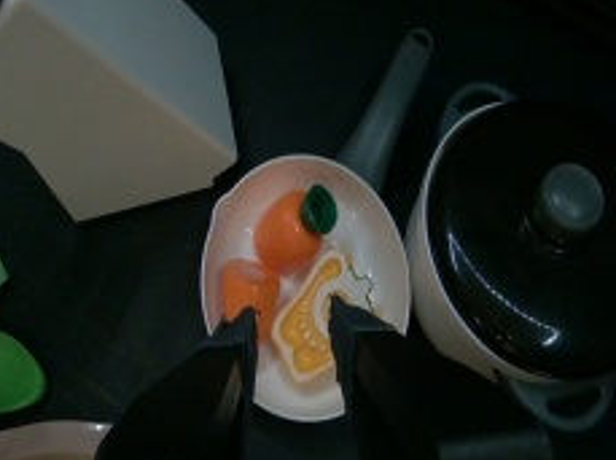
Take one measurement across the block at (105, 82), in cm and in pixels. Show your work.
Real size ≈ 13.6 cm
Opposite edges: (2, 6), (223, 169)
Size in the image = √((223 − 2)² + (169 − 6)²) = 275 px
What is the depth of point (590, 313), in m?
0.20
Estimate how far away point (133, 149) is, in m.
0.23
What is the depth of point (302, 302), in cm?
24.9
